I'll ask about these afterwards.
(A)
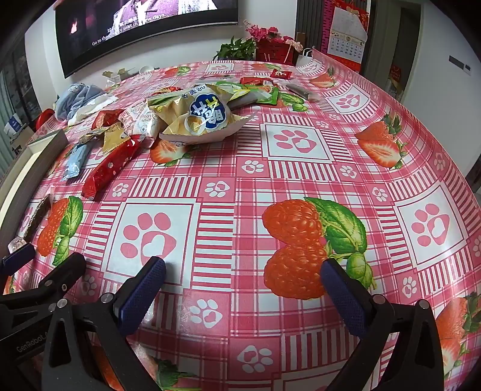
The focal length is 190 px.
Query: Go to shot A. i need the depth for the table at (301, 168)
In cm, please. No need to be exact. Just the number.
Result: 17
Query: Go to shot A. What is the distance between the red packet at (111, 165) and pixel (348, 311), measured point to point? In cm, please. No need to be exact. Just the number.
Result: 22
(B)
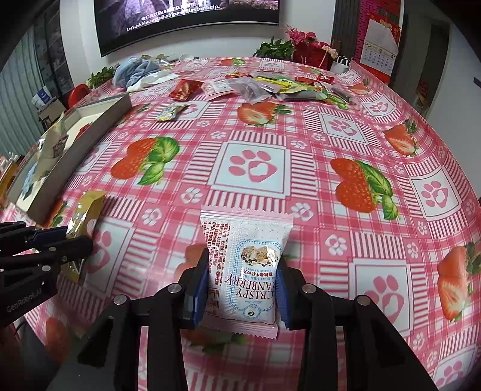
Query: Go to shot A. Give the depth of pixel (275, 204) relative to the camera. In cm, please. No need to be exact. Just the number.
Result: 14
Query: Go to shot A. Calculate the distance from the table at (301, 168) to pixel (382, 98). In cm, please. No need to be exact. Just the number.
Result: 18
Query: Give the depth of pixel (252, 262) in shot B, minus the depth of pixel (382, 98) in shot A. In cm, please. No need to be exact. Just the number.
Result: -7
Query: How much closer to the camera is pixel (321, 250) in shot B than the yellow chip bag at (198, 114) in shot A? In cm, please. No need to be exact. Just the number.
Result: 3
